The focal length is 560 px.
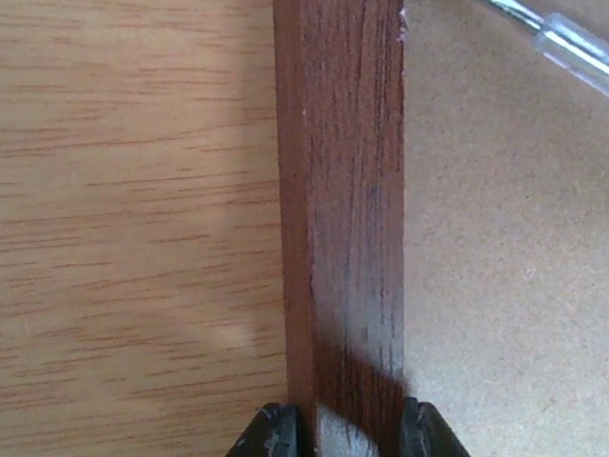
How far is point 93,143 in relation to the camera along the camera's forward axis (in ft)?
0.268

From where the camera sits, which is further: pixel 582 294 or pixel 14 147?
pixel 582 294

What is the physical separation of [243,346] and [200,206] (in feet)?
0.079

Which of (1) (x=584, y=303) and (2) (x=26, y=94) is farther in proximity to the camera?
(1) (x=584, y=303)

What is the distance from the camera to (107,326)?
0.087 meters

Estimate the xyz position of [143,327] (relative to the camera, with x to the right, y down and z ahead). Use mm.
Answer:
(-25, 15, 88)

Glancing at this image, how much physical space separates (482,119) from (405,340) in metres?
0.039

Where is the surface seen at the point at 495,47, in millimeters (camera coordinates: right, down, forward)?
(32, -30, 91)

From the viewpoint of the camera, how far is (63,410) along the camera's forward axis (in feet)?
0.285

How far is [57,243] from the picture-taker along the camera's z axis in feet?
0.271

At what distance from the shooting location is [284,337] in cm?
9.5

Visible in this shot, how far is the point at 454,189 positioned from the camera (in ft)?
0.302

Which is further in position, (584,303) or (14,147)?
(584,303)

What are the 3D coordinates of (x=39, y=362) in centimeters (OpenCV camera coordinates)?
(-3.9, 2.0, 8.5)

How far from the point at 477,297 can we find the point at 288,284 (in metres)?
0.033

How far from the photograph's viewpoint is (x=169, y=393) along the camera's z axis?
9.1 centimetres

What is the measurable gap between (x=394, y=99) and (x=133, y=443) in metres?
0.067

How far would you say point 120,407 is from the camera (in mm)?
89

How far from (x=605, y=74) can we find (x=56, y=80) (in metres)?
0.089

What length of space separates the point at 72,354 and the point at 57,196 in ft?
0.078

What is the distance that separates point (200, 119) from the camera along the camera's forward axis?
85 mm
